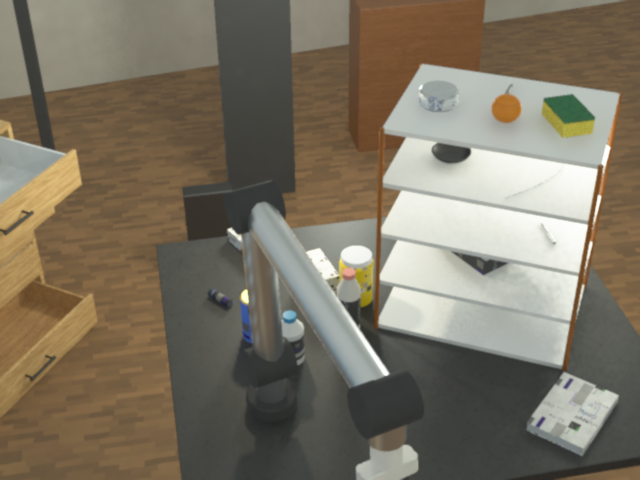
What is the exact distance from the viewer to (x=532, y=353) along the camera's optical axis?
7.572ft

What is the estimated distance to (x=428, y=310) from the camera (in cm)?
243.5

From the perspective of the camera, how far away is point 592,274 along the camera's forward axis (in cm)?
256.0

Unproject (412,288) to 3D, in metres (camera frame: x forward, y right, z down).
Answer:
(2.300, 0.211, 0.111)

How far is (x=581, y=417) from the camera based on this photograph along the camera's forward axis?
2130 millimetres

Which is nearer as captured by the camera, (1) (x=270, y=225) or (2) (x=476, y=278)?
(1) (x=270, y=225)

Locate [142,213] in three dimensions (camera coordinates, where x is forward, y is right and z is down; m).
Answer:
(4.141, -0.729, -0.109)

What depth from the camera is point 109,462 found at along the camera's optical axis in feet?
10.043

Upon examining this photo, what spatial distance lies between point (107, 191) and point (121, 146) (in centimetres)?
37.2

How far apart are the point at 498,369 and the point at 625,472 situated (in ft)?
3.193

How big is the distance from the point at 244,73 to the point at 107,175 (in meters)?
0.878

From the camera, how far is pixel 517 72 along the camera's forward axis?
202.17 inches

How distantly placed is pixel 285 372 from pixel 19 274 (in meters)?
1.662

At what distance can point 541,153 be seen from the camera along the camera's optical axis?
78.71 inches

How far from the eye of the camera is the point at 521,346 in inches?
91.64

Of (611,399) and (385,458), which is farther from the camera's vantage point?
(611,399)

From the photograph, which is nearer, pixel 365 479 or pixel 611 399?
pixel 365 479
